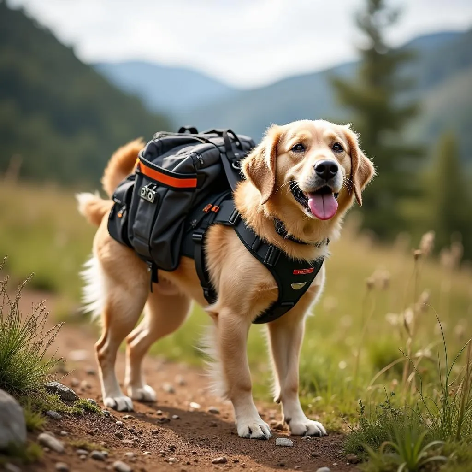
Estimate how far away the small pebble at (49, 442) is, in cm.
252.1
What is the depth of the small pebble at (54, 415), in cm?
292.8
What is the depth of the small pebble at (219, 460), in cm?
301.4
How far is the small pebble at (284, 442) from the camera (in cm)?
331.6
